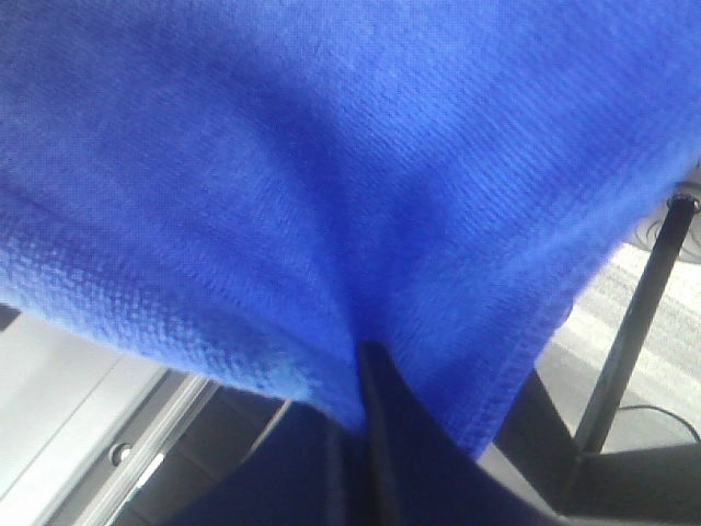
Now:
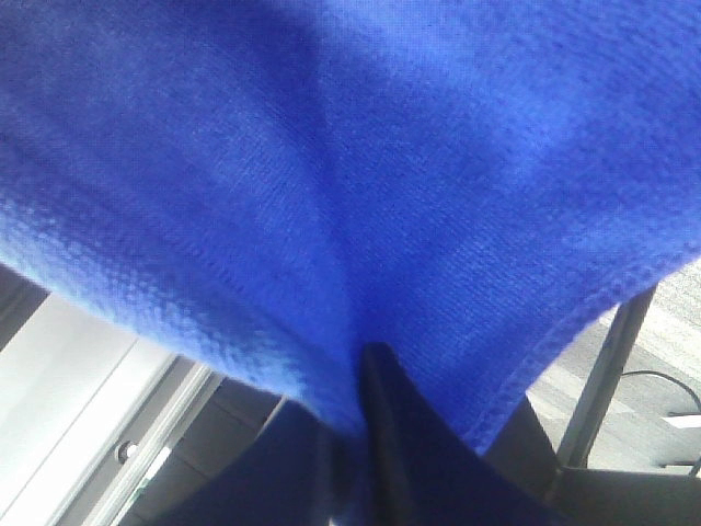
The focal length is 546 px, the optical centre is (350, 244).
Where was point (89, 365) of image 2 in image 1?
[90, 359]
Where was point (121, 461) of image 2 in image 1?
[114, 464]
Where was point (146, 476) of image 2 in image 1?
[143, 476]
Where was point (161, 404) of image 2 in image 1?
[160, 406]
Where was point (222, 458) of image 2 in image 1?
[224, 456]
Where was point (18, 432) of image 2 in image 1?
[14, 422]
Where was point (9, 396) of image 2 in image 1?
[8, 383]
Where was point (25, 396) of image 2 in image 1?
[25, 385]
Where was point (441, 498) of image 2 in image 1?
on the gripper
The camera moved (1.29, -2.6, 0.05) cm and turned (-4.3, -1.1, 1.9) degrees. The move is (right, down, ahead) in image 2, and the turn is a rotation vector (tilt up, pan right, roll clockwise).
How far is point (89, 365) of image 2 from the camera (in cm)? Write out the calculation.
Match in image 1: (90, 359)
Lens distortion: small
Without the rotation = (90, 359) rotated by (4.3, 1.1, -1.9) degrees = (109, 324)
Shift in y = 324 - 365 = -41 px
Pixels from centre = 324 - 244 = 80 px
Depth = (focal length × move down - pixels from centre × move ahead) / shift = (546 × (-2.6) - 80 × 0.05) / (-41) = (-1419.6 - 4) / (-41) = -1423.6 / (-41) = 34.7 cm
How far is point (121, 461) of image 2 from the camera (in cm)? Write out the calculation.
Match in image 1: (114, 464)
Lens distortion: small
Without the rotation = (114, 464) rotated by (4.3, 1.1, -1.9) degrees = (139, 423)
Shift in y = 423 - 461 = -38 px
Pixels from centre = 423 - 244 = 179 px
Depth = (focal length × move down - pixels from centre × move ahead) / shift = (546 × (-2.6) - 179 × 0.05) / (-38) = (-1419.6 - 8.95) / (-38) = -1428.55 / (-38) = 37.6 cm
